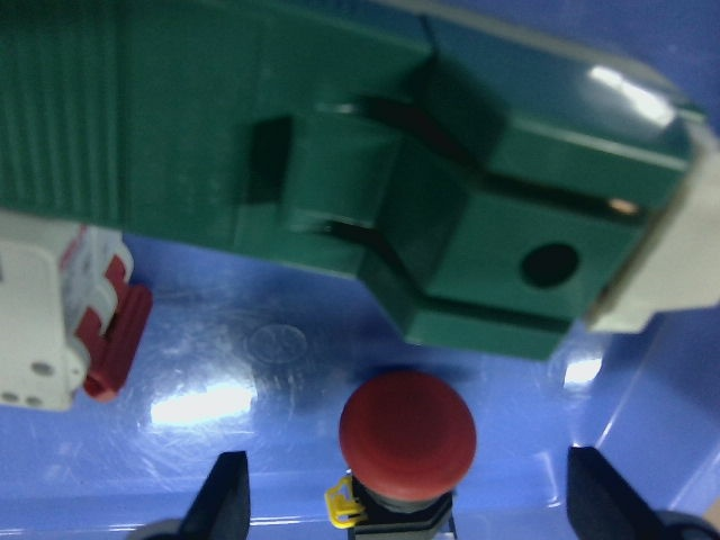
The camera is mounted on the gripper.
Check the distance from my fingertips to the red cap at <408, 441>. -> Estimated at 2.4 centimeters.
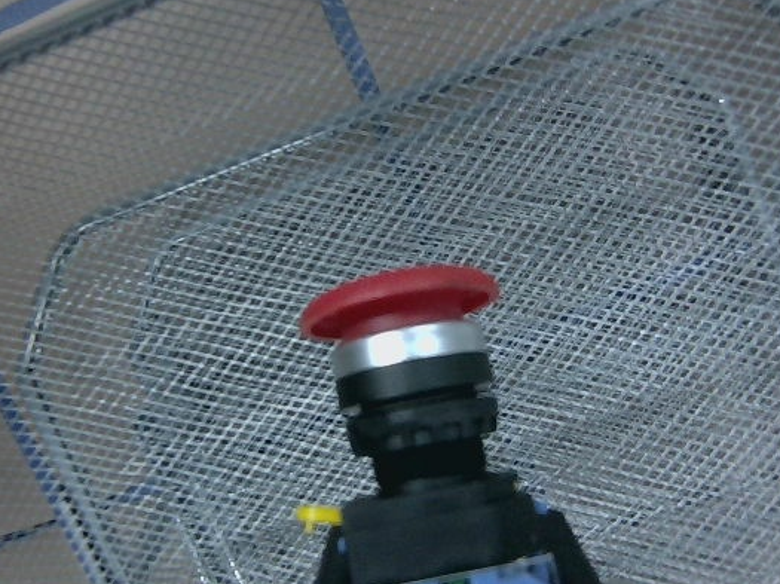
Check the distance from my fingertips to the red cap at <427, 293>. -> Estimated at 7.0 centimeters.
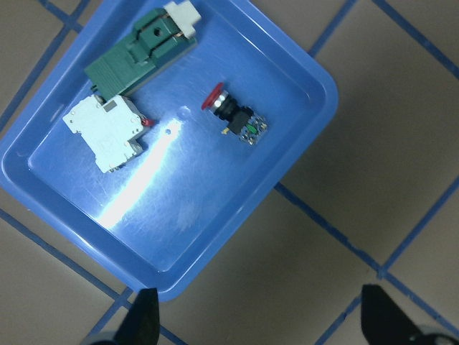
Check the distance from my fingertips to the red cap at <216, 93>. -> Estimated at 24.6 centimeters.
